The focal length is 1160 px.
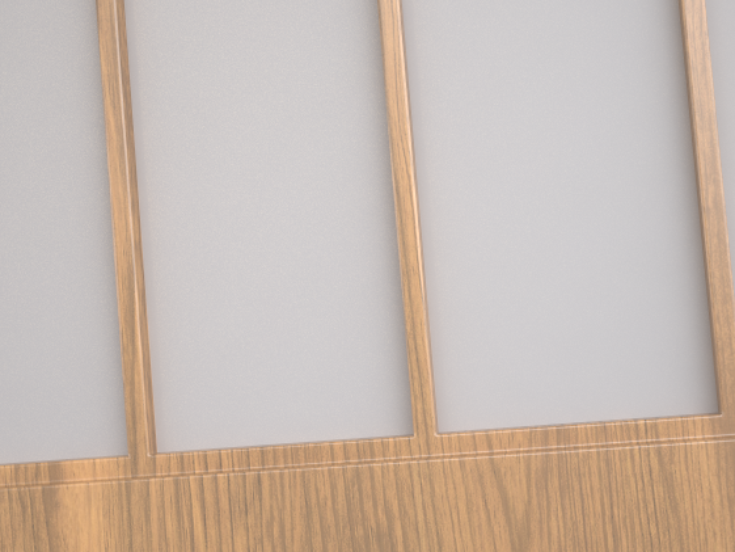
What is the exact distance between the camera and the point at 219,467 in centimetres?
53

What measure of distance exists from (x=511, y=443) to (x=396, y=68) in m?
0.17

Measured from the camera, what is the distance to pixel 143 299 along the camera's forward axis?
55 centimetres

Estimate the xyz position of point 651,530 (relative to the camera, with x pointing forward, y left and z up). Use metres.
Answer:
(0.49, -0.12, -0.11)

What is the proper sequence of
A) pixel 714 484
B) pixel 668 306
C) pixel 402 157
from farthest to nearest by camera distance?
1. pixel 668 306
2. pixel 402 157
3. pixel 714 484

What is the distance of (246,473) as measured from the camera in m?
0.52

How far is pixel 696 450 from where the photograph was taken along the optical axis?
0.49m

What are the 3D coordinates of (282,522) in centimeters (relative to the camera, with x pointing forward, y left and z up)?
(51, 4, -11)

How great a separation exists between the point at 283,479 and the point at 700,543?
0.18m

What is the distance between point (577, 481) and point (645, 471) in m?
0.03

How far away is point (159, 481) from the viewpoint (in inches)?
20.7

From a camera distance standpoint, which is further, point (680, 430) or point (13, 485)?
point (13, 485)

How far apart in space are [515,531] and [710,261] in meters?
0.14

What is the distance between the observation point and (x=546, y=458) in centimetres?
50

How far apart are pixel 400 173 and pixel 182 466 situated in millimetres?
166

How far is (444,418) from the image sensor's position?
3.82 m

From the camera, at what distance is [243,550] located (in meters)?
0.52

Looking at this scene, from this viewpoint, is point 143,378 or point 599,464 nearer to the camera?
point 599,464

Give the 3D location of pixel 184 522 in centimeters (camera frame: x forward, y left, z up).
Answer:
(52, 8, -11)

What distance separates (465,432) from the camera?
51cm

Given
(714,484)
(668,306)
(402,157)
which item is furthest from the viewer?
(668,306)

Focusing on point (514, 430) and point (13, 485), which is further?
point (13, 485)

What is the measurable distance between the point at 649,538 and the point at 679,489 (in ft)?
0.08
